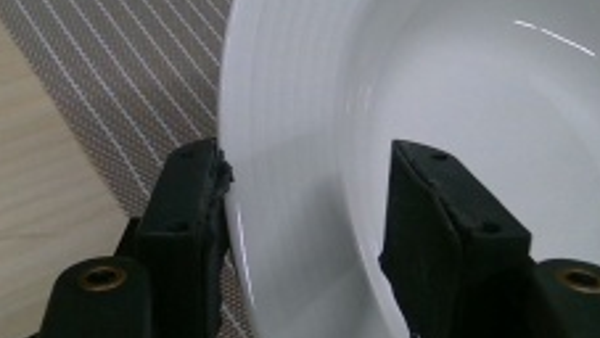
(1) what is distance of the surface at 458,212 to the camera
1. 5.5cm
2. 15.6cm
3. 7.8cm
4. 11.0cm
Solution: 3
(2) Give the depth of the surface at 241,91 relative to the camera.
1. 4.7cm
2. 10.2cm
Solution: 2
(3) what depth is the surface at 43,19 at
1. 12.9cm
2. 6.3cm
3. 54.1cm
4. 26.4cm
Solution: 4
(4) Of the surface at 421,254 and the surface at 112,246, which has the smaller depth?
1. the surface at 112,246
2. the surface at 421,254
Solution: 2
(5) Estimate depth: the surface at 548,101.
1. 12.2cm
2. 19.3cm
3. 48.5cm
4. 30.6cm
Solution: 2
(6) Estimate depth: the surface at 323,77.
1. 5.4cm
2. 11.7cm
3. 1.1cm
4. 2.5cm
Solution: 2
